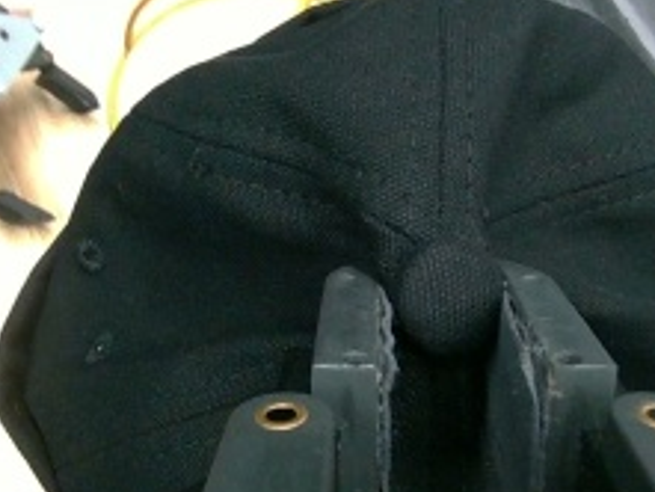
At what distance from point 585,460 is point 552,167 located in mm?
68

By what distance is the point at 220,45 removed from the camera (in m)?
0.542

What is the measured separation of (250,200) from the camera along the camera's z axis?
0.393 ft

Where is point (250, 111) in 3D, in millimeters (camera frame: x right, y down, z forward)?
(-14, -26, 126)

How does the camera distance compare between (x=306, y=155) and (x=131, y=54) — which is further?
(x=131, y=54)

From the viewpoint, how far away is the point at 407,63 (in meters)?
0.125

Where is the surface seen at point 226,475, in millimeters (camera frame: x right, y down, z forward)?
(-10, 22, 62)

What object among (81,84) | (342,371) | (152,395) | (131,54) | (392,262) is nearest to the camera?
(342,371)

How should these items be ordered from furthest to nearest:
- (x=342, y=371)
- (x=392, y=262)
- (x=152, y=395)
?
(x=152, y=395) → (x=392, y=262) → (x=342, y=371)

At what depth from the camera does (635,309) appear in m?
0.113

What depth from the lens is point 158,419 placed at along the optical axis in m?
0.120

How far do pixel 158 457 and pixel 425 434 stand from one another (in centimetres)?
4.9

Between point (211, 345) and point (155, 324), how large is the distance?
0.016 metres

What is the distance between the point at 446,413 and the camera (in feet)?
0.322

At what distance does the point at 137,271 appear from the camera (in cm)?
13.7

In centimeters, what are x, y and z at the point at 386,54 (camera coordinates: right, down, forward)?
(1.2, -3.8, 12.8)

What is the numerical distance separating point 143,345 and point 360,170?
0.188ft

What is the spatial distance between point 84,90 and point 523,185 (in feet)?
1.406

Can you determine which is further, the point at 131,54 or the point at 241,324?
the point at 131,54

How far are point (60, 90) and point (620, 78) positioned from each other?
42.6 centimetres

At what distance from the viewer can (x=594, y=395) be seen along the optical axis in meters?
0.072

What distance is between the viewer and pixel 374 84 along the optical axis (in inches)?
4.81
